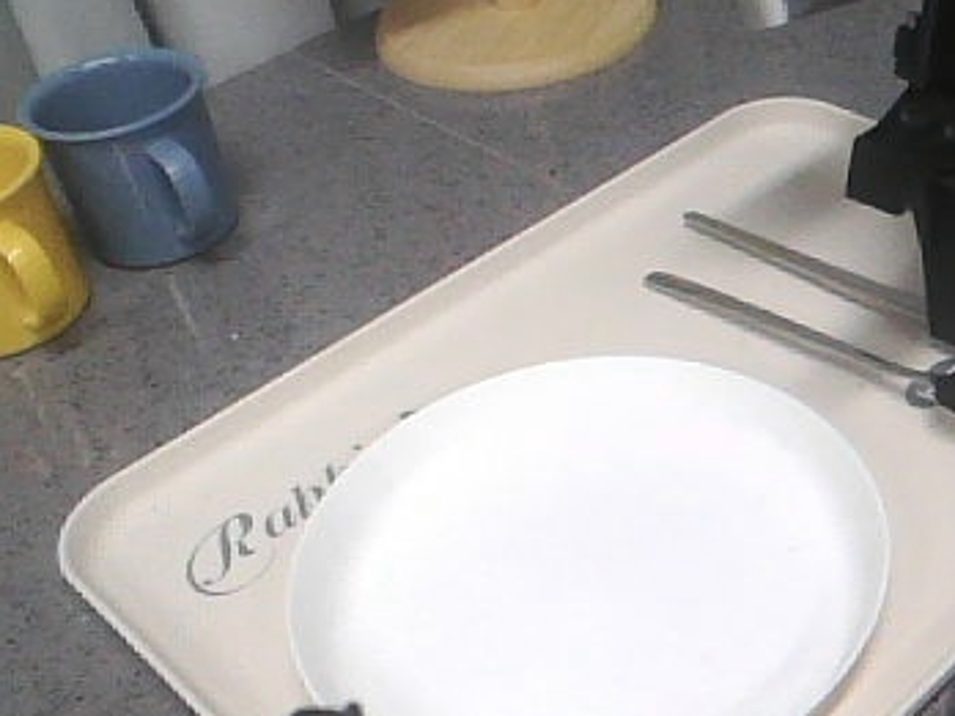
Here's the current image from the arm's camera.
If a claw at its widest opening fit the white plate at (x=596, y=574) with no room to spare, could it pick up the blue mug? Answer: yes
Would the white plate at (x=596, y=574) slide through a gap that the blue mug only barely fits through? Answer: no
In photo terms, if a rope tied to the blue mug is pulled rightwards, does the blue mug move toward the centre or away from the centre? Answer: toward the centre
